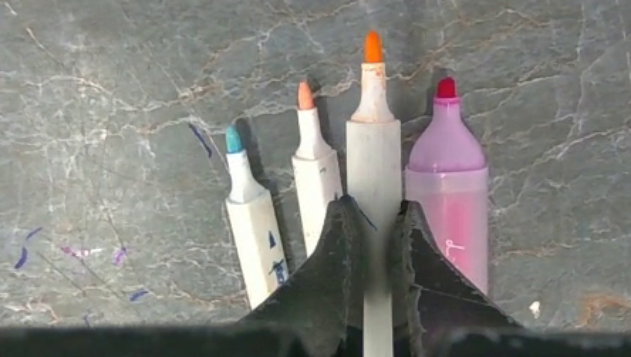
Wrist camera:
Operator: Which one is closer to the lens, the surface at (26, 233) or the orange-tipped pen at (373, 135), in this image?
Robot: The orange-tipped pen at (373, 135) is in front.
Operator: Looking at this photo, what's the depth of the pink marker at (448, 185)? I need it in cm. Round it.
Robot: Looks like 17 cm.
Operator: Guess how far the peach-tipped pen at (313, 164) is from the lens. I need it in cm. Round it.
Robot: 17 cm.
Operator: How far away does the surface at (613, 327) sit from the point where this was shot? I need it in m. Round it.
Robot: Depth: 0.19 m.
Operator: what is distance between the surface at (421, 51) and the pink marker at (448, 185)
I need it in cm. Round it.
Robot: Just about 4 cm.
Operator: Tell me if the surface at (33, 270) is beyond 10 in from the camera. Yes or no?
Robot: No.
